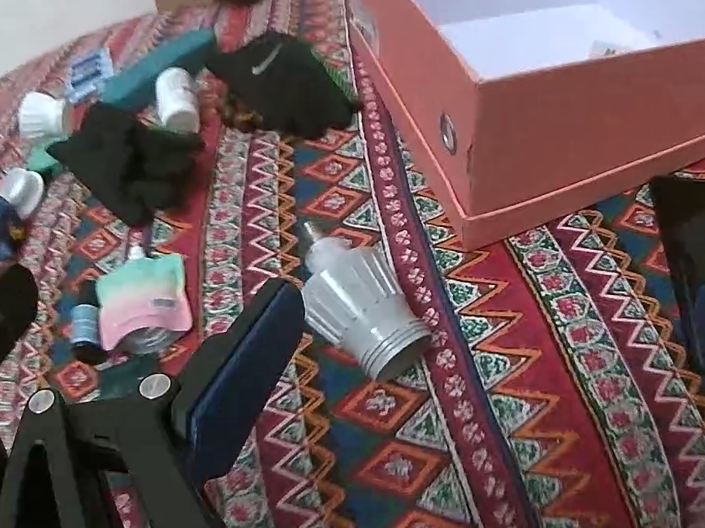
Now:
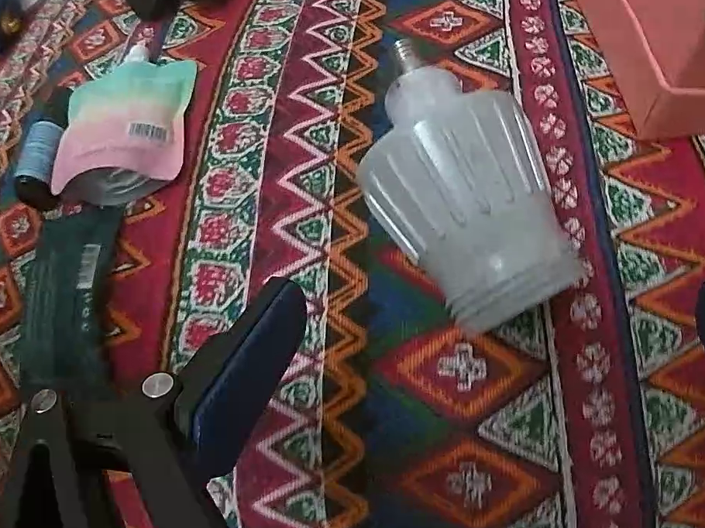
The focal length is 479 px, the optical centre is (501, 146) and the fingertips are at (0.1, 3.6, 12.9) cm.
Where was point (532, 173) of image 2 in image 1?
[387, 286]
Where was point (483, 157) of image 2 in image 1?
[358, 284]
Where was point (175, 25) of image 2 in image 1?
[156, 229]
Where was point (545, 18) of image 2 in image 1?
[397, 185]
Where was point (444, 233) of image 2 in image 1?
[347, 325]
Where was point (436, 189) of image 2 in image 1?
[338, 304]
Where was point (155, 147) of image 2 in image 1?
[170, 312]
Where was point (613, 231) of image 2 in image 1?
[456, 310]
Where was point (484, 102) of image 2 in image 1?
[355, 255]
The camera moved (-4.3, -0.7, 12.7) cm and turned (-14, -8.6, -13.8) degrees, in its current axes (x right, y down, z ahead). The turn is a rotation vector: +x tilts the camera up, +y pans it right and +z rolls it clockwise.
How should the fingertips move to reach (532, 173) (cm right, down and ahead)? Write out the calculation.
Match in image 1: (387, 286)
Lens distortion: too large to triangulate
Depth by eye ≈ 14.8 cm
Right of the camera = (x − centre x) × depth / focal length = (532 − 501) × 14.8 / 479 = 1.0 cm
Down from the camera = (y − centre y) × depth / focal length = (173 − 146) × 14.8 / 479 = 0.8 cm
From the fingertips = (right, down, depth) − fingertips = (1.0, 0.8, 14.8) − (0.1, 3.6, 12.9) = (0.9, -2.8, 1.9) cm
Would closing now pinch that exact spot? no
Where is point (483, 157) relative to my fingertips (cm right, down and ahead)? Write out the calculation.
Match in image 1: (358, 284)
Lens distortion: too large to triangulate
Depth by eye ≈ 14.3 cm
Right of the camera = (x − centre x) × depth / focal length = (483 − 501) × 14.3 / 479 = -0.5 cm
Down from the camera = (y − centre y) × depth / focal length = (157 − 146) × 14.3 / 479 = 0.3 cm
From the fingertips = (right, down, depth) − fingertips = (-0.5, 0.3, 14.3) − (0.1, 3.6, 12.9) = (-0.6, -3.3, 1.4) cm
Would closing now pinch that exact spot? no
